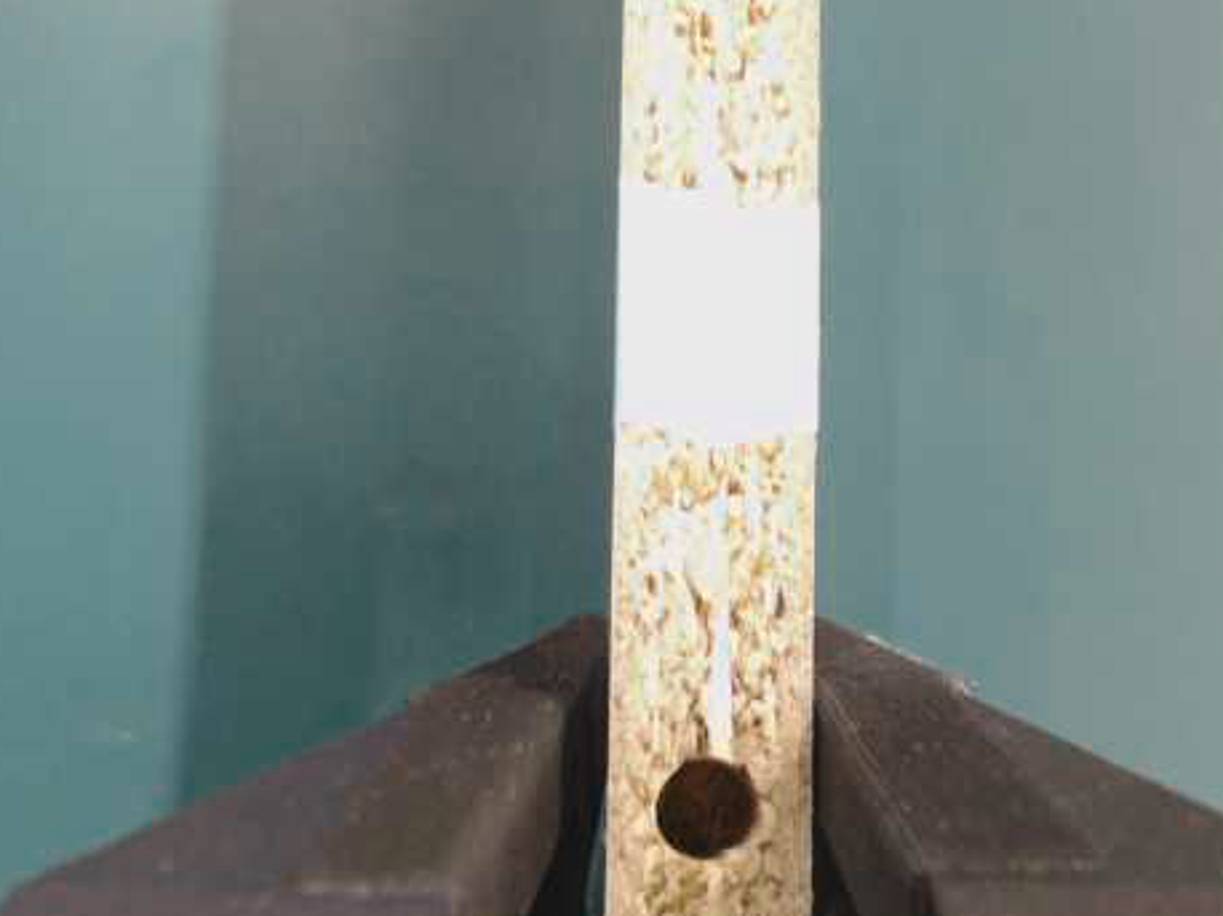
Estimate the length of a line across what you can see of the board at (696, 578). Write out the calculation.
Actual size: about 1.7 cm
Edge pixels: (610, 578), (813, 578)
Size in the image = 813 - 610 = 203 px
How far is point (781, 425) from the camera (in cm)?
11.7
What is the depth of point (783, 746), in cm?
13.5
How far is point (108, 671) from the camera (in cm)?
15.8
